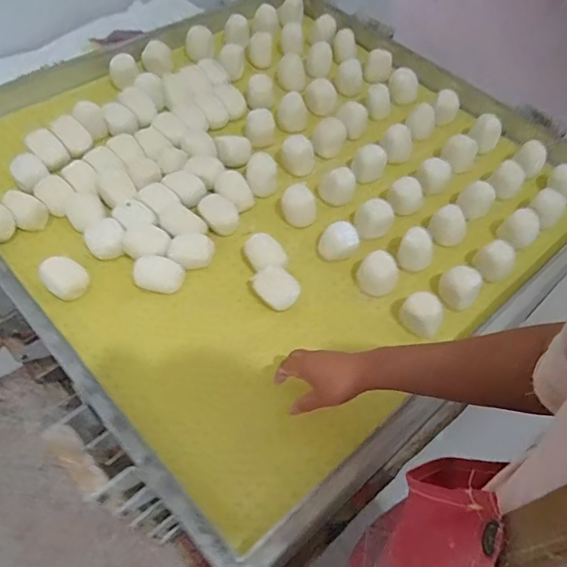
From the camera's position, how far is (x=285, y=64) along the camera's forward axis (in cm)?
113.0

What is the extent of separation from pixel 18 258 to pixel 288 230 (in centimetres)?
45.8

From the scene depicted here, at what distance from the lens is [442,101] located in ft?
3.388

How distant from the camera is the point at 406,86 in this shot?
1103 mm

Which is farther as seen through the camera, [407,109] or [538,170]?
[407,109]

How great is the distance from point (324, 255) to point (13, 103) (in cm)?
88.1

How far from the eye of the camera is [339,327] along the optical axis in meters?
0.736

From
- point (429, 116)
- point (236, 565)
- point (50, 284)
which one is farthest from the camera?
point (429, 116)

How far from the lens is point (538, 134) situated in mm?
991

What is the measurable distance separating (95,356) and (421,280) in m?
0.537

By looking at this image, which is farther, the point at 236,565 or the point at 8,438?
the point at 8,438

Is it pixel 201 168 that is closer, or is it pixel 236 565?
pixel 236 565

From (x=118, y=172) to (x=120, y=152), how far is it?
55 millimetres

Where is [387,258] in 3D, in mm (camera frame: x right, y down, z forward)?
(168, -37, 750)

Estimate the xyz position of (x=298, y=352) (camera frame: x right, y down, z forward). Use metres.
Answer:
(0.020, 0.094, 0.602)

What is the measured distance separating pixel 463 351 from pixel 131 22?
180.8 cm

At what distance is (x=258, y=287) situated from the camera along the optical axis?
0.731 metres

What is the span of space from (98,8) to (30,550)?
5.781 ft

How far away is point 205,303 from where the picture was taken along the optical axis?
75.9 cm

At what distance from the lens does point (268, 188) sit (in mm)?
894

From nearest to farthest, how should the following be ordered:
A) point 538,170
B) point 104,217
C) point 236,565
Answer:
point 236,565, point 104,217, point 538,170

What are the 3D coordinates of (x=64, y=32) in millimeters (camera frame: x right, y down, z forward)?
(-761, -858, 1754)

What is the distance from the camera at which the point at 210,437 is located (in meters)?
0.618
